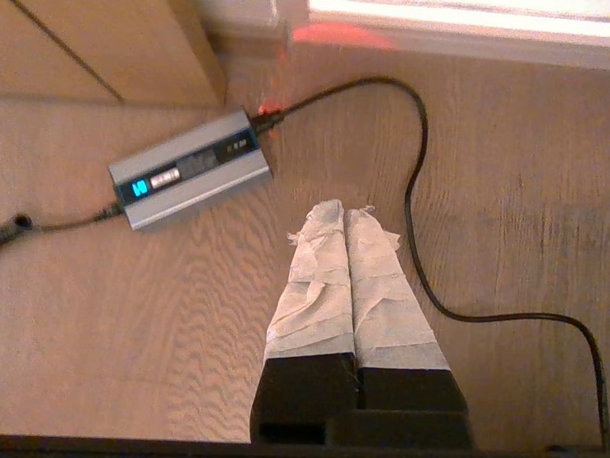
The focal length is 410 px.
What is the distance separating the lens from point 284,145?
25.79 inches

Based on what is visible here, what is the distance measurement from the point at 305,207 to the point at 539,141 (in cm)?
38.3

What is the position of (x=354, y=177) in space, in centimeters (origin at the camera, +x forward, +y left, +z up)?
(64.8, -7.5, 8.1)

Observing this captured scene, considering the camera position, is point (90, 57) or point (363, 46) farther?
point (363, 46)

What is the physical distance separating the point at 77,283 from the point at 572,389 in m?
0.76

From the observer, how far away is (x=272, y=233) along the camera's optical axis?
25.19 inches

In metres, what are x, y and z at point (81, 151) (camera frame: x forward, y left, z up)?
(0.657, 0.360, 0.125)

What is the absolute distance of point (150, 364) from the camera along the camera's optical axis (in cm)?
62.0

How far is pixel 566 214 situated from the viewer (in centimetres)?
64.1

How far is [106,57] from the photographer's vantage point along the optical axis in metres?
0.51

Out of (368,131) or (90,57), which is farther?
(368,131)

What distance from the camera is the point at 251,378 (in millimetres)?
617

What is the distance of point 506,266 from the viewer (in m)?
0.63

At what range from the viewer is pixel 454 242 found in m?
0.64

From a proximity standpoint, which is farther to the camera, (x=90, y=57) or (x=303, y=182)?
(x=303, y=182)

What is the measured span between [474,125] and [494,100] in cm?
5.2

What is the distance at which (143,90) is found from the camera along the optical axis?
0.60m

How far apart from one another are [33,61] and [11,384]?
0.47m

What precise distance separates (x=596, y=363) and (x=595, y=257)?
0.23 metres

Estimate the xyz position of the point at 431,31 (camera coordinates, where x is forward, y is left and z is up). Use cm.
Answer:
(62.8, -18.9, 29.8)

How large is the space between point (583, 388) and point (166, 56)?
0.74m
